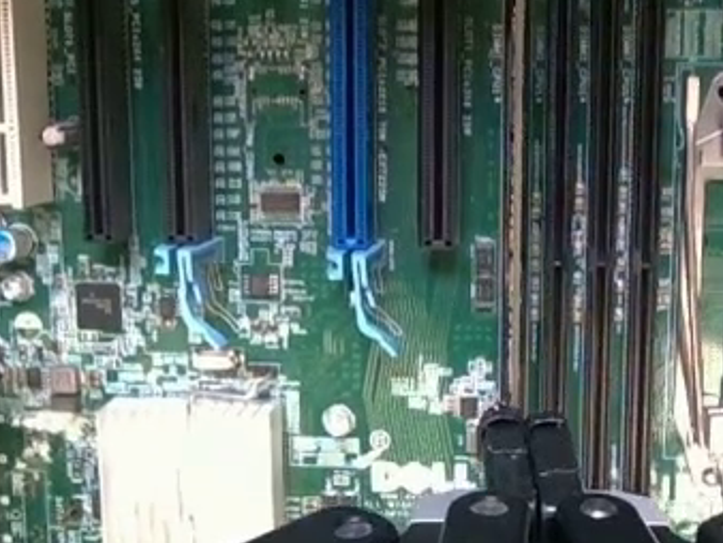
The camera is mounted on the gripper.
Check whether the distance from the camera to pixel (x=450, y=373) is below 9 centimetres. (yes/no) Answer: no
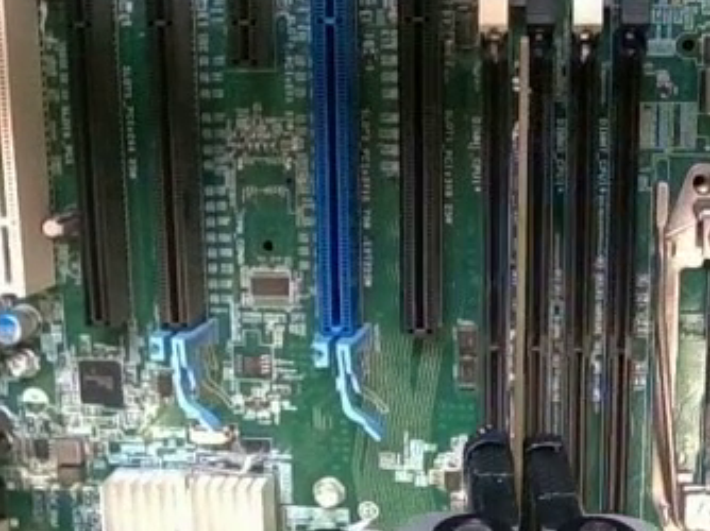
Check whether the distance from the camera to pixel (x=66, y=226) is below 51 centimetres. (yes/no) Answer: yes
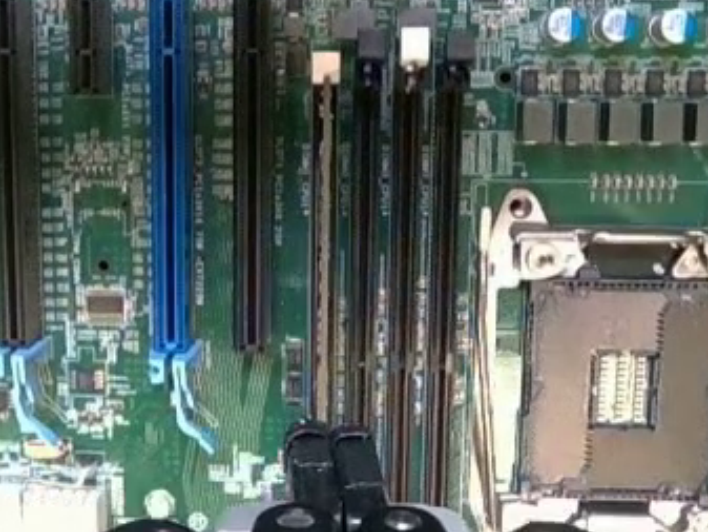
Check whether the distance from the camera to pixel (x=211, y=413) is below 50 centimetres. (yes/no) Answer: yes
